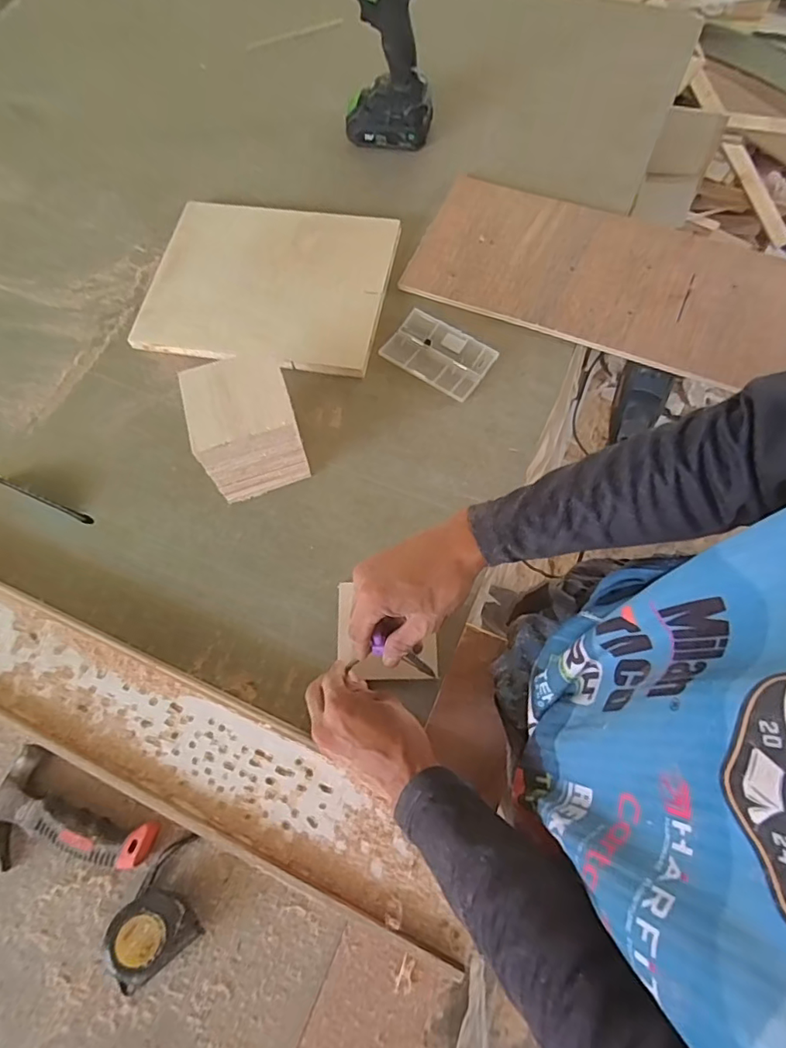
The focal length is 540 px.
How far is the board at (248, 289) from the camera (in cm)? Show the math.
Opposite edges: (154, 272), (384, 301)
Actual size ≈ 31.6 cm
Size in pixels = √((384 − 154)² + (301 − 272)²) = 232 px
Distance from the camera = focal length × actual size / size in pixels = 540 × 31.6 / 232 = 73.6 cm
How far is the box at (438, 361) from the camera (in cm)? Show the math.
Opposite edges: (396, 330), (483, 379)
Actual size ≈ 12.7 cm
Size in pixels = √((483 − 396)² + (379 − 330)²) = 100 px
Distance from the camera = focal length × actual size / size in pixels = 540 × 12.7 / 100 = 68.6 cm
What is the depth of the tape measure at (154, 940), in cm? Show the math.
Opposite edges: (109, 968), (186, 901)
Actual size ≈ 8.7 cm
Size in pixels = √((186 − 109)² + (968 − 901)²) = 102 px
Distance from the camera = focal length × actual size / size in pixels = 540 × 8.7 / 102 = 46.1 cm
